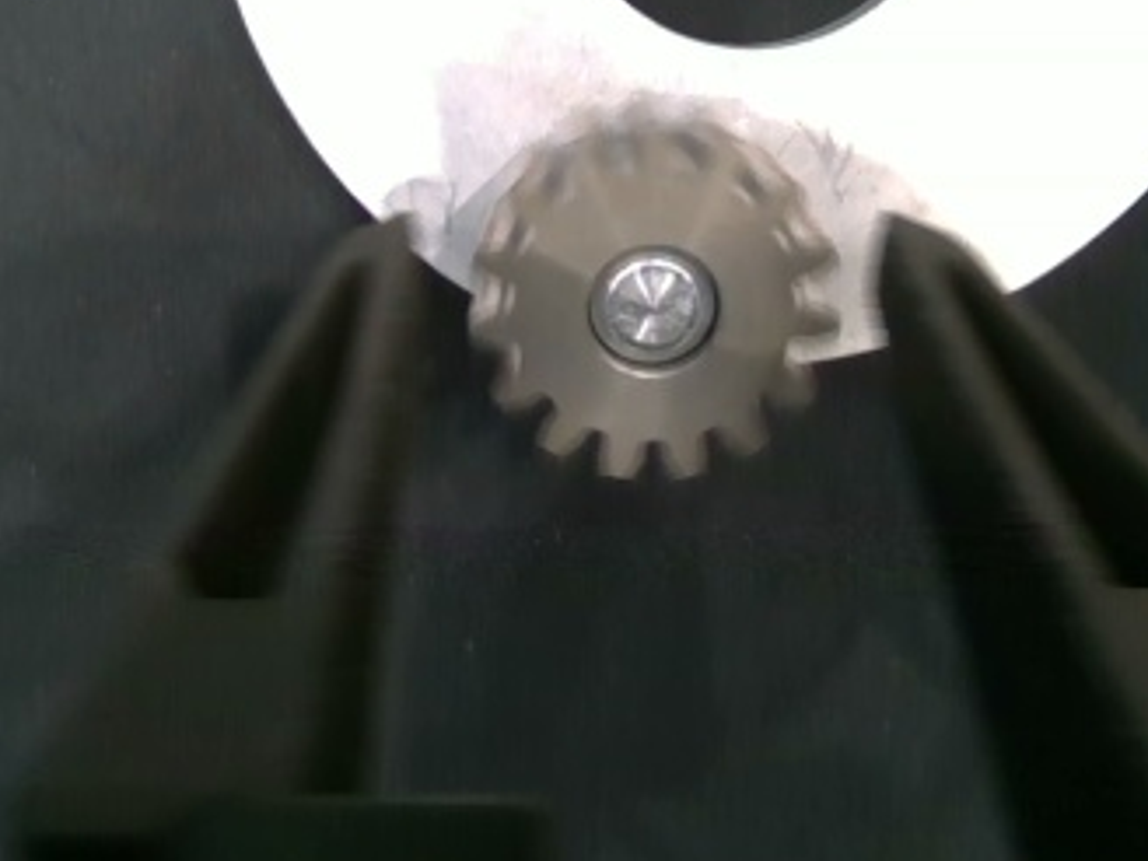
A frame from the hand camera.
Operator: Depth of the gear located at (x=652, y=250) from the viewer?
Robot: 12.0 cm
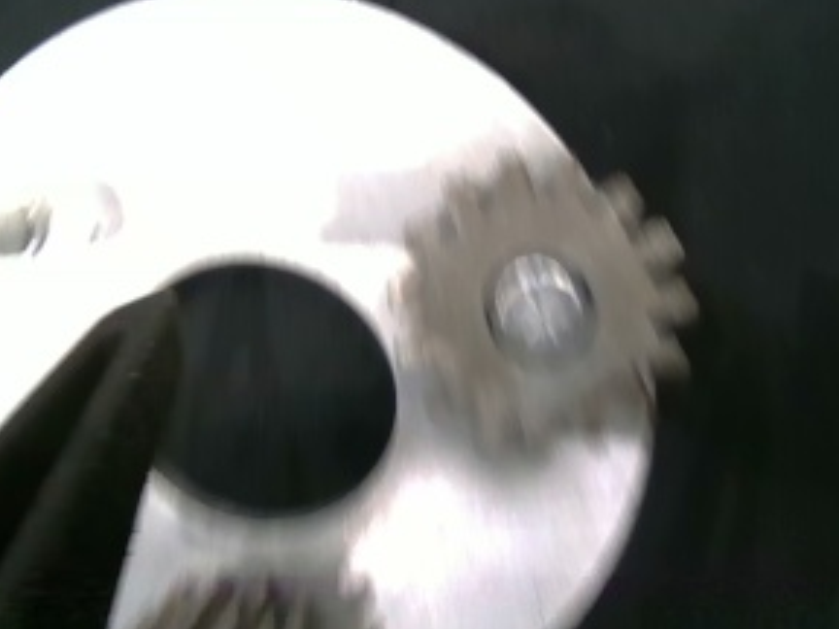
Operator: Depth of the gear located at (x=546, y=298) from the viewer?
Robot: 13.6 cm
